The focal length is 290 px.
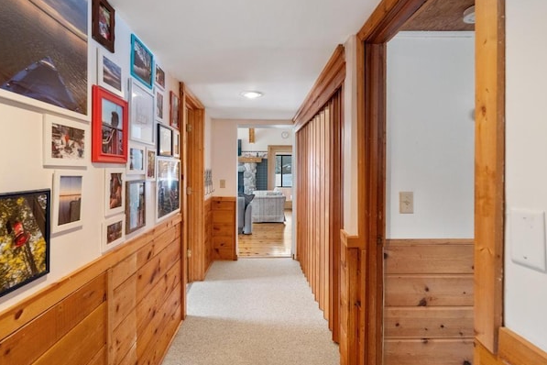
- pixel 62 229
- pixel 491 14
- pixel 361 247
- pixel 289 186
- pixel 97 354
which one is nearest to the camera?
pixel 491 14

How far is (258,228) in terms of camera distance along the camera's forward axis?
641 cm

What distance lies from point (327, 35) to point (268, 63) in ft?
1.79

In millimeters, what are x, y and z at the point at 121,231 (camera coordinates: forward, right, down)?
(1395, -744, 239)

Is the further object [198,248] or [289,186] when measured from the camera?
[289,186]

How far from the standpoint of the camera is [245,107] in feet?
11.4

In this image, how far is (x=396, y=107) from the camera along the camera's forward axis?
1.58m

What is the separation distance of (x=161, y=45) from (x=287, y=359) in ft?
7.30

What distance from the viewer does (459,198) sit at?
1591 millimetres

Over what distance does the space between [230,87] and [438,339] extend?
2.39 meters

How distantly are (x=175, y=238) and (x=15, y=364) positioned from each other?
1540 millimetres

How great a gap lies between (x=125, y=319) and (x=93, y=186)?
2.41 ft

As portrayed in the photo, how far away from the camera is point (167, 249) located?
2.11 m

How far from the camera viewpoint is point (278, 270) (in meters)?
3.73

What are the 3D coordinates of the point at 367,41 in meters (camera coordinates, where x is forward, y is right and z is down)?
(1.52, 0.49, -0.74)

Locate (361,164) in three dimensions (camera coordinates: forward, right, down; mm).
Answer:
(1556, 470, -96)

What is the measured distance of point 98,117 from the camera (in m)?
1.17

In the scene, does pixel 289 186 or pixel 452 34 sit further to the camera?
pixel 289 186

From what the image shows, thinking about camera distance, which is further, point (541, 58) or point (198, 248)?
point (198, 248)

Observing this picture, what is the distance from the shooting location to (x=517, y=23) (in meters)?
0.64

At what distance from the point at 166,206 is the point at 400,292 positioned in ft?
5.22

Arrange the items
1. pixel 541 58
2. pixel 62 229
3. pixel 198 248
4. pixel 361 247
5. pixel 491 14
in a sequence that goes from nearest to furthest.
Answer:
pixel 541 58, pixel 491 14, pixel 62 229, pixel 361 247, pixel 198 248

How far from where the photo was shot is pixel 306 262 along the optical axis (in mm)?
3449
